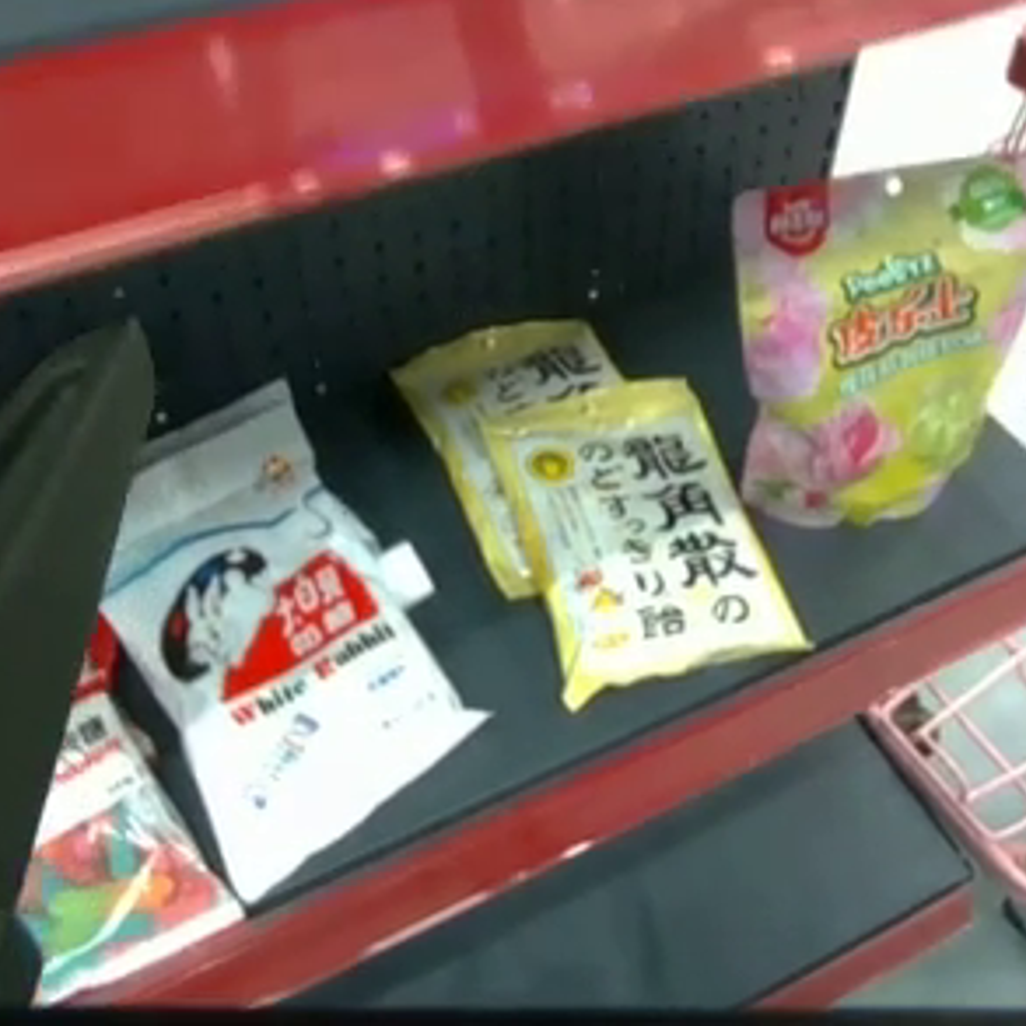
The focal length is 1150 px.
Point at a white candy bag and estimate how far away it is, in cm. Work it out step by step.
Position in the image: (257, 590)
Opposite edges: (157, 693), (417, 571)
Size in the image = √((417 - 157)² + (693 - 571)²) = 287 px
True size ≈ 14.0 cm
Distance = focal length × true size / size in the image = 1150 × 14.0 / 287 = 56.1 cm
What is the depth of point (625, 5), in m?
0.261
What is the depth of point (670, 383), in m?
0.703
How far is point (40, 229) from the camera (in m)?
0.227
